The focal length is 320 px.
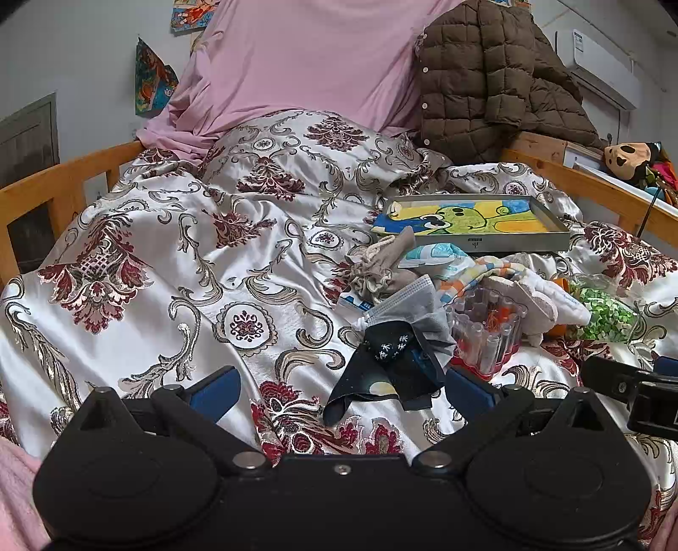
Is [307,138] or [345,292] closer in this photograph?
[345,292]

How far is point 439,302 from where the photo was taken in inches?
12.29

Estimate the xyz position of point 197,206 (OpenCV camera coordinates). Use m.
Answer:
(-0.269, -0.155, 0.527)

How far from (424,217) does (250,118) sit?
2.163 feet

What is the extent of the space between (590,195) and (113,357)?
87.8cm

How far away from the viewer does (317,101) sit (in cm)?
102.5

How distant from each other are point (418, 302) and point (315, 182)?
1.690 feet

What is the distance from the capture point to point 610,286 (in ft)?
1.210

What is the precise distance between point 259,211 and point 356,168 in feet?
0.875

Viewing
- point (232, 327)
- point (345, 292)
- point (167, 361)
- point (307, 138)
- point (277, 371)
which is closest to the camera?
point (167, 361)

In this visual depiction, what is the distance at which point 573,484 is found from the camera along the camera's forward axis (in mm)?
41

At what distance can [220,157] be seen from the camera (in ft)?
2.466

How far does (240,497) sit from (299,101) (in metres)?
1.207

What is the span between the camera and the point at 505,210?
65.5 centimetres

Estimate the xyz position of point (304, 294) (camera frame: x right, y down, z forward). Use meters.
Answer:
(-0.050, 0.005, 0.403)

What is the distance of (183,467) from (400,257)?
39.3cm

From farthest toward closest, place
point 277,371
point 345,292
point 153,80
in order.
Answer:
point 153,80
point 345,292
point 277,371

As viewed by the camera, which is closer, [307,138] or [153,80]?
[307,138]

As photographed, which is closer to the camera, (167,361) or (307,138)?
(167,361)

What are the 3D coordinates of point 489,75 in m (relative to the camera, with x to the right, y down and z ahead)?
(0.457, -0.676, 0.746)

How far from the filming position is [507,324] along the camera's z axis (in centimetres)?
29.5

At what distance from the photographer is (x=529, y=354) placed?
1.012ft

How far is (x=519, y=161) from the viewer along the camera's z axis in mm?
766
